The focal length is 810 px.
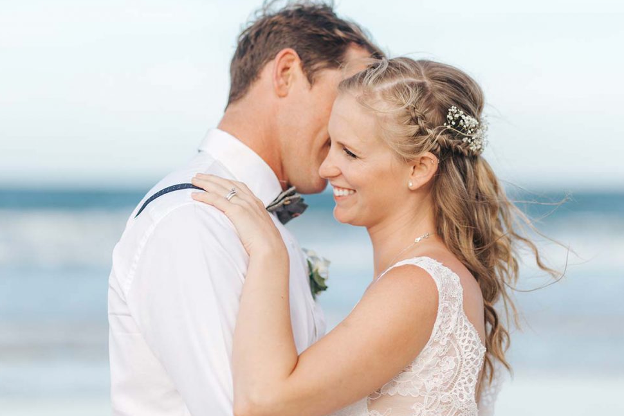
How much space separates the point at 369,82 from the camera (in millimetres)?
2648

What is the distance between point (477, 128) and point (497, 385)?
1.09m

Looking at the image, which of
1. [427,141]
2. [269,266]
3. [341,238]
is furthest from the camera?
[341,238]

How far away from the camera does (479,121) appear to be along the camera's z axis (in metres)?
2.80

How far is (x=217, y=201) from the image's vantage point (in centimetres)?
222

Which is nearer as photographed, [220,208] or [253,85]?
[220,208]

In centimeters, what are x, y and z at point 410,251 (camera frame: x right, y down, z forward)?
(33, 14, 267)

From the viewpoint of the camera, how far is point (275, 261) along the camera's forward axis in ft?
7.12

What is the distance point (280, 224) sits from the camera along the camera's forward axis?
8.79ft

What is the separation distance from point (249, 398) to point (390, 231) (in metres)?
0.98

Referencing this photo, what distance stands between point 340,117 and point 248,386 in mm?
1040

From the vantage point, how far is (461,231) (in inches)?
109

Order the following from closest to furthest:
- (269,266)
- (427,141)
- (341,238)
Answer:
(269,266)
(427,141)
(341,238)

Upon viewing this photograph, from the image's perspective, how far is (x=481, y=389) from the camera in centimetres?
304

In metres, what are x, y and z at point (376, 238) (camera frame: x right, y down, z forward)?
(0.22, 0.11, 2.82)

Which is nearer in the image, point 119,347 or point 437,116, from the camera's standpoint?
point 119,347

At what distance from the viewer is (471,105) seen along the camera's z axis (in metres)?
2.76

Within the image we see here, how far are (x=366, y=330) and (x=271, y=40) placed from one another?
1.18 metres

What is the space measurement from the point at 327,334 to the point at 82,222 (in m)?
15.6

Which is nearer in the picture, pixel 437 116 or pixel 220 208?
pixel 220 208

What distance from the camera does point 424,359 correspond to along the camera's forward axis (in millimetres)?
2435

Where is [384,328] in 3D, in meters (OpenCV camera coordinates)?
(0.20, 0.33, 2.24)

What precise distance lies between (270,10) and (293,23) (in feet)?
0.78
